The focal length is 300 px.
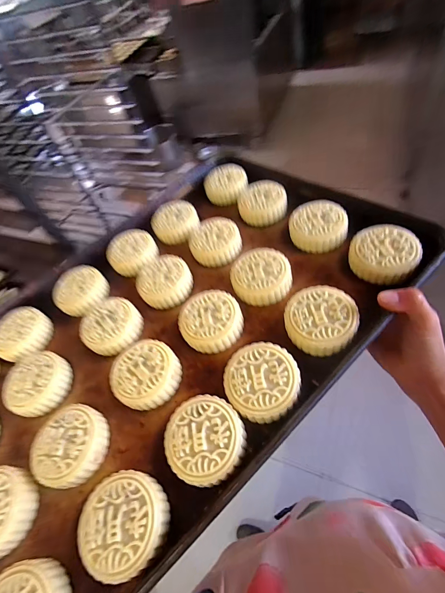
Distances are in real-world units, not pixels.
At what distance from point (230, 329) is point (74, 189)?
8.154 feet

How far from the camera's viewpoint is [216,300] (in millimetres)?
350

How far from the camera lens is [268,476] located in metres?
1.25

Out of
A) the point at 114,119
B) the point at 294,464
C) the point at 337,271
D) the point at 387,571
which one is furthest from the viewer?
the point at 114,119

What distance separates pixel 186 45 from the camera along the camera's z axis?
227.0 cm

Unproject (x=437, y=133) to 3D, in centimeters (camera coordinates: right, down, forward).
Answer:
(105.9, -80.2, 148.1)

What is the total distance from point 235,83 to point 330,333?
2.68 meters

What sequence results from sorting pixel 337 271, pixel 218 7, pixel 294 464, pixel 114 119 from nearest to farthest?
pixel 337 271 < pixel 294 464 < pixel 218 7 < pixel 114 119

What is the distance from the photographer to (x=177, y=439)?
0.875 feet

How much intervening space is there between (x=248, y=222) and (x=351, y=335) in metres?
0.24

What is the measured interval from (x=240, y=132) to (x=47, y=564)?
9.428 ft

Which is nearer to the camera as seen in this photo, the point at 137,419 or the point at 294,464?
the point at 137,419

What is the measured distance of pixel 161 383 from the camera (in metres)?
0.31

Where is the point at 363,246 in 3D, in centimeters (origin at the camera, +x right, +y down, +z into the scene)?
(16.1, -5.7, 34.3)

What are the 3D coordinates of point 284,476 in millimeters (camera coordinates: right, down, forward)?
(259, 751, 1254)

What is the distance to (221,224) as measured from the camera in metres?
0.43

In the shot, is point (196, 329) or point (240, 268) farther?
point (240, 268)

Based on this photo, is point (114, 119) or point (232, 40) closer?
point (232, 40)

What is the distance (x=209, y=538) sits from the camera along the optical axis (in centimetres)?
112.6

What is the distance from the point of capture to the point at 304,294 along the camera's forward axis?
322 mm

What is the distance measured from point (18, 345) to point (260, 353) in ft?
1.03

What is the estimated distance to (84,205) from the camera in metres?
2.35

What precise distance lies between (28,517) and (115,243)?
0.34m
